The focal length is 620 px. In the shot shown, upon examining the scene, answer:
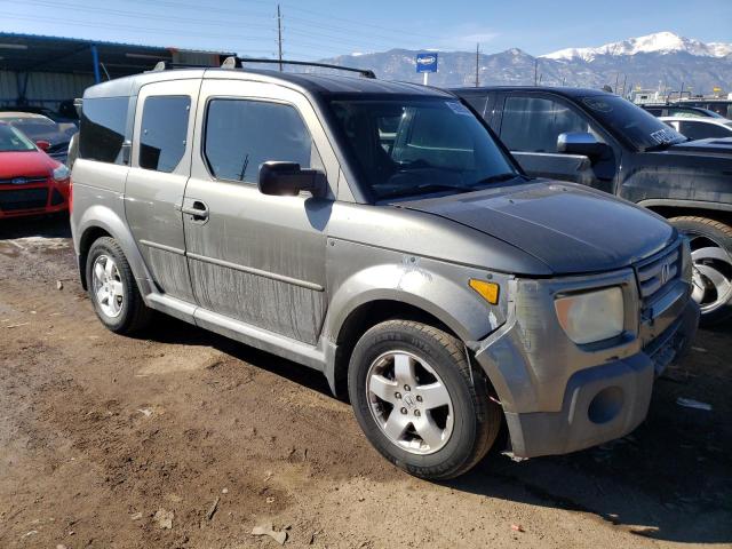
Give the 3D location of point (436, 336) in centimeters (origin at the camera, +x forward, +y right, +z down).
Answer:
(282, 32, 28)

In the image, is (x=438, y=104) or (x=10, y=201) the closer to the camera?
(x=438, y=104)

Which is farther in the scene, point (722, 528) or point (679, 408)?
point (679, 408)

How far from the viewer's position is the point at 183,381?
13.8ft

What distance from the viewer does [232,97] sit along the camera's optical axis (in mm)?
3844

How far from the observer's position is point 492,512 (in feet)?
9.34

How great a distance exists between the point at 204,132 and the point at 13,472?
2224 millimetres

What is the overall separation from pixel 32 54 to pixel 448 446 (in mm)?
30033

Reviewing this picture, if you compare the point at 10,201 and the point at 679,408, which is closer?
the point at 679,408

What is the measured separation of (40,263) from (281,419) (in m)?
5.13

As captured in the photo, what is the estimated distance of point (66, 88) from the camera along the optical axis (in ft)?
109

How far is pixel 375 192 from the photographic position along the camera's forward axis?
3.24 meters

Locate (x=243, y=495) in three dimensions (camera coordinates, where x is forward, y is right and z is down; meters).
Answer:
(2.98, -0.59, 1.06)

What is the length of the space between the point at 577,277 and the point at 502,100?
3.99 m

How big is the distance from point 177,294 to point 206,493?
5.58ft

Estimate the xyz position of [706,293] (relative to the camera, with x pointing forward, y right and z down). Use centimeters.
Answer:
(517, 283, 16)

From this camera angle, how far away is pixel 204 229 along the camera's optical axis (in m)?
3.87

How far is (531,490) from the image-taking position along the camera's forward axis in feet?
9.89

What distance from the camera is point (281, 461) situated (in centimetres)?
327

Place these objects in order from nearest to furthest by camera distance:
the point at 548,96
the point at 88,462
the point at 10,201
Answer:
the point at 88,462 < the point at 548,96 < the point at 10,201

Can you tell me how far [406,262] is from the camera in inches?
115

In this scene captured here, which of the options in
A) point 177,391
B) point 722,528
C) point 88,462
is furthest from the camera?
point 177,391

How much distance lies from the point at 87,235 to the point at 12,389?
1477 millimetres
